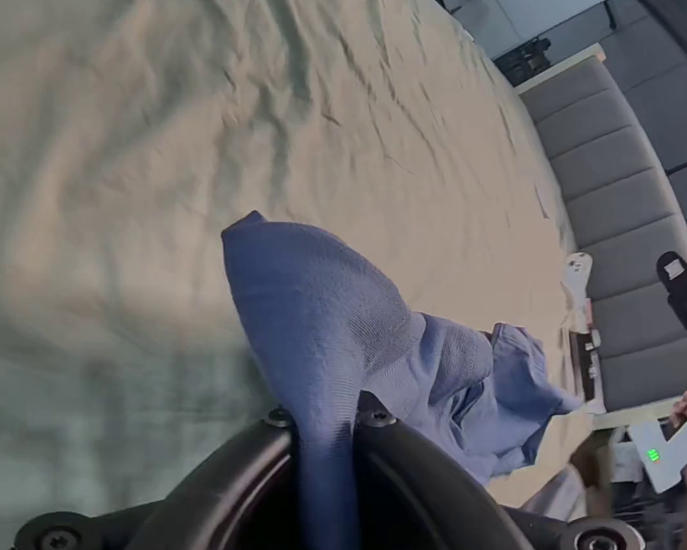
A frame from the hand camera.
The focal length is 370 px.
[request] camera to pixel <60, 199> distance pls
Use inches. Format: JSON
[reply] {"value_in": 4.6}
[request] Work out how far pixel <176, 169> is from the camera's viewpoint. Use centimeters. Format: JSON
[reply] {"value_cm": 15.9}
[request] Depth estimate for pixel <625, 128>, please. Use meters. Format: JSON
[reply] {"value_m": 0.868}
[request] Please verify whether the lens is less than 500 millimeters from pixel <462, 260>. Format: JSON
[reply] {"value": true}
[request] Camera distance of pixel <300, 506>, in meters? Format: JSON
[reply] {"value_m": 0.081}
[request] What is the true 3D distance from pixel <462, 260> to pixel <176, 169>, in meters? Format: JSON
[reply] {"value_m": 0.285}
